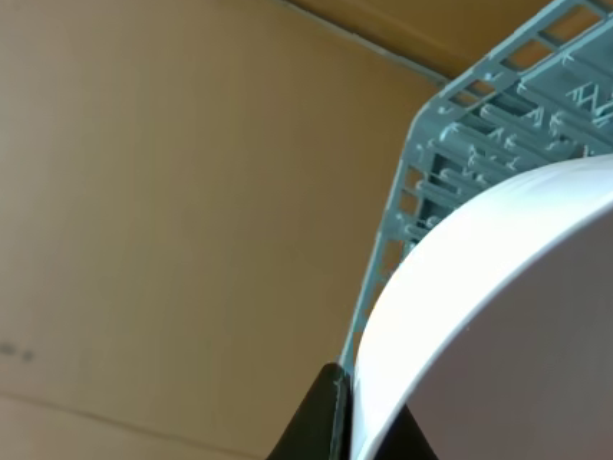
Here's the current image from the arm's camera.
Query: How far back from the lens is the cardboard wall located at (109,180)? Give it in meters.
Result: 0.646 metres
Query: Range to pixel (434,204)? Give it in meters.
Result: 0.543 metres
Query: distance camera pixel (112,227)
Give it in meters.
Result: 0.641 metres
Query: How far does pixel (444,158) lie from the point of view of this shot? Give it in meters.
Result: 0.558 metres
